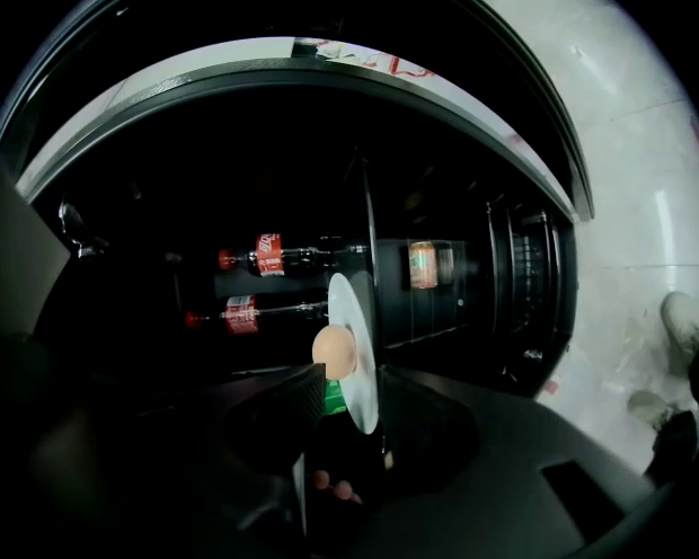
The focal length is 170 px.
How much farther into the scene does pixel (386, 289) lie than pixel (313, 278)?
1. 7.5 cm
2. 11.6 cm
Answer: 2. 11.6 cm
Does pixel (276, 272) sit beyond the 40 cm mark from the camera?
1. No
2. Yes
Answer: 1. No
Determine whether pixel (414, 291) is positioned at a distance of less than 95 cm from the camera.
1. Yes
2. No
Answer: 1. Yes
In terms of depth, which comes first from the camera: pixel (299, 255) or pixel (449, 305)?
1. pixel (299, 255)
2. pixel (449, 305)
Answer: 1. pixel (299, 255)
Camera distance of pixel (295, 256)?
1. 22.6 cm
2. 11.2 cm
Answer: 1. 22.6 cm
